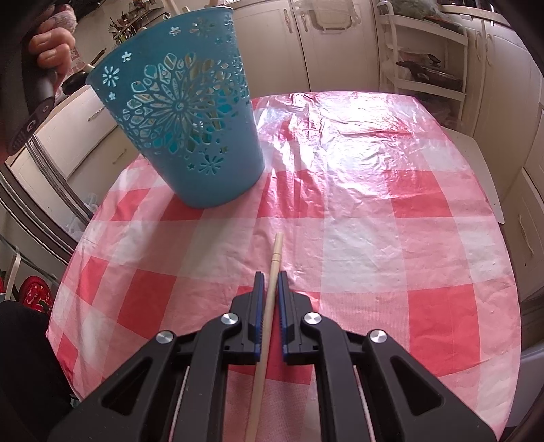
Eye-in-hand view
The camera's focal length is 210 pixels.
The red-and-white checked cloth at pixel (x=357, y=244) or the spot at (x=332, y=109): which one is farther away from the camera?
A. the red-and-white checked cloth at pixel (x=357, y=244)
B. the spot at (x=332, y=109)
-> B
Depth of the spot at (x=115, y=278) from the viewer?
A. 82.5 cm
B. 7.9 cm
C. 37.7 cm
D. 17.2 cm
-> D
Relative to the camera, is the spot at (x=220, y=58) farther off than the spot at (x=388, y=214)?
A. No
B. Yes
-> A
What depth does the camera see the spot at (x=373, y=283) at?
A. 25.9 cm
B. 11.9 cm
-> B
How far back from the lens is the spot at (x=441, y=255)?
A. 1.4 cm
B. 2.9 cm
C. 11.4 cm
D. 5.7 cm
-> C
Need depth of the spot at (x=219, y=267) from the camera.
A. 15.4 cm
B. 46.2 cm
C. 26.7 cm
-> A
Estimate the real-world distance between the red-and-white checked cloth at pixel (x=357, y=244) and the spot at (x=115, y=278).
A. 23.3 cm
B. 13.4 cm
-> A
